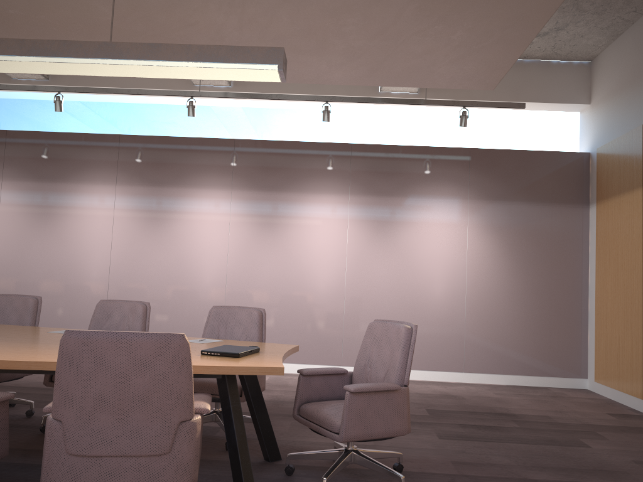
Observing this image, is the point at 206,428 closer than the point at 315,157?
Yes

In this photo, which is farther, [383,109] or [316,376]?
[383,109]

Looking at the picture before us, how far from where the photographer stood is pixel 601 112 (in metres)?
7.00

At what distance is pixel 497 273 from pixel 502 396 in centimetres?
165

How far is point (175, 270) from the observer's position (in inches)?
288

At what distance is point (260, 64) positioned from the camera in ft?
10.7

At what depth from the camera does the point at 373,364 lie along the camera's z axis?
3522 mm

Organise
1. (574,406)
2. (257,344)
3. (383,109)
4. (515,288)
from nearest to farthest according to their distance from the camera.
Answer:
(257,344), (574,406), (515,288), (383,109)

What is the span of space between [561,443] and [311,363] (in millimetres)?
3423

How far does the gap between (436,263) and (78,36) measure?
15.7ft

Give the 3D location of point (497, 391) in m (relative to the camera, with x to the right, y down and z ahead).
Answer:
(2.07, 1.77, 6.54)

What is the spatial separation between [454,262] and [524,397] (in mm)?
1839

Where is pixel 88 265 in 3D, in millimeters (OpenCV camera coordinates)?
(-3074, 319, 7357)

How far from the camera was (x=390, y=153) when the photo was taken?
7.34 metres

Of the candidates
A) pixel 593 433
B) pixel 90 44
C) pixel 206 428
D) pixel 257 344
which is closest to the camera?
pixel 90 44

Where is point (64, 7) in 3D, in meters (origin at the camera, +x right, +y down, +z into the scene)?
(-1.88, -1.71, 4.08)

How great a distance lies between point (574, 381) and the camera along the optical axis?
705 cm

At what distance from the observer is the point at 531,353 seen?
709cm

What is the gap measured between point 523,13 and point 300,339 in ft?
15.4

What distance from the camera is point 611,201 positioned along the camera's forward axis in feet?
21.7

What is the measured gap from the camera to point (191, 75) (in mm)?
3406

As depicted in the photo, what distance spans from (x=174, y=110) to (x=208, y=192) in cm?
140

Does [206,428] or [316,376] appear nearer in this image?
[316,376]
